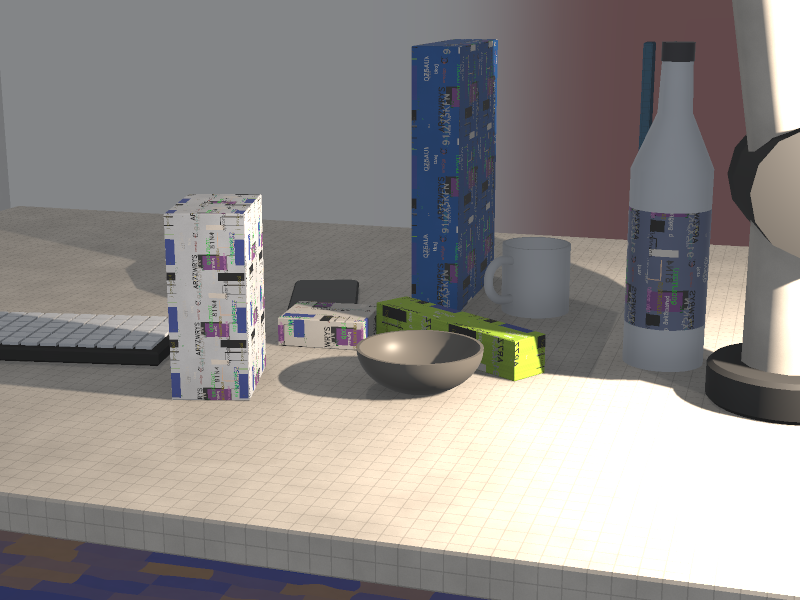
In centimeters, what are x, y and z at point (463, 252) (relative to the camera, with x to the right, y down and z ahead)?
(7.0, -5.3, 138.6)

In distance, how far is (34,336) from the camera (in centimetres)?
123.0

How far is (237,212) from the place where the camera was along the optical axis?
3.467 feet

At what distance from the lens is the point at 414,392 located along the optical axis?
1091 mm

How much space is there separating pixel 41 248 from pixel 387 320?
676mm

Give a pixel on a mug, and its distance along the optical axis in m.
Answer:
[532, 277], 1.352 m

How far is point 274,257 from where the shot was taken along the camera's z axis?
1673 millimetres

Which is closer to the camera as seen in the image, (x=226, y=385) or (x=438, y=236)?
(x=226, y=385)

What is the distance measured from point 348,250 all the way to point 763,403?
79.5 centimetres

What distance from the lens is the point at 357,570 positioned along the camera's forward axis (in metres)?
0.820

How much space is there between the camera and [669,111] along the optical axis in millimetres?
1137

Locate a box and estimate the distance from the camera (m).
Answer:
(496, 338), 1.151 m

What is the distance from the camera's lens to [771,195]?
0.994 m

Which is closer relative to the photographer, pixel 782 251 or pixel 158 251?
pixel 782 251

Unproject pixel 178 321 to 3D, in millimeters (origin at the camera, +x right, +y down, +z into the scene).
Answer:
(-190, 18, 1075)

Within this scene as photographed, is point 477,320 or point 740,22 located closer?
point 740,22

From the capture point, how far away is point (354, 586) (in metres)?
2.498

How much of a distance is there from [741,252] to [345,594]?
1149 mm

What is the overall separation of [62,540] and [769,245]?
2.047 m
